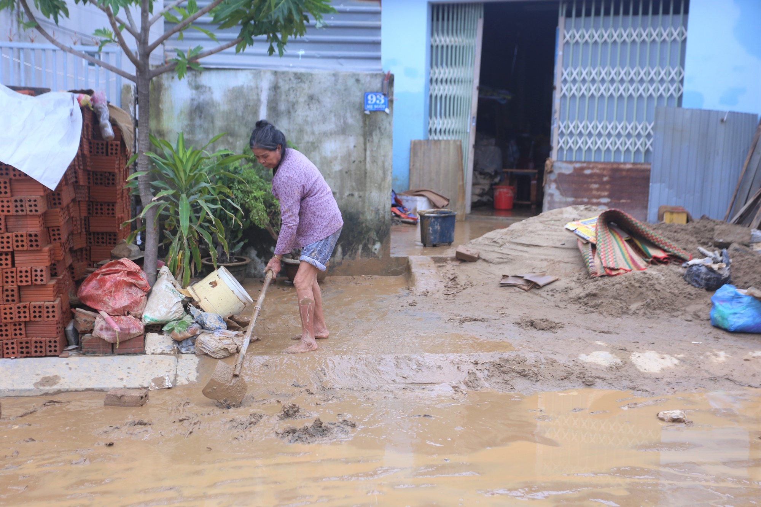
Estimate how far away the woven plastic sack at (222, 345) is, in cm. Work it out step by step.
Edges: (194, 344), (242, 343)
True span ≈ 33.6 cm
Span in pixels = √((242 − 194)² + (344 − 343)²) = 48 px
Focal length ≈ 600 px
Distance from the camera = focal length × true span / span in pixels = 600 × 33.6 / 48 = 420.0 cm
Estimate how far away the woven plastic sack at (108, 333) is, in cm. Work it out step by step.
Edges: (93, 330), (144, 331)
True span ≈ 35.2 cm
Span in pixels = √((144 − 93)² + (331 − 330)²) = 51 px
Distance from the camera = focal length × true span / span in pixels = 600 × 35.2 / 51 = 414.1 cm
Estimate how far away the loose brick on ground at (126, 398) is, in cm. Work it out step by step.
Edges: (104, 397), (148, 398)
True span ≈ 26.1 cm
Span in pixels = √((148 − 104)² + (398 − 397)²) = 44 px
Distance from the camera = focal length × true span / span in pixels = 600 × 26.1 / 44 = 355.9 cm
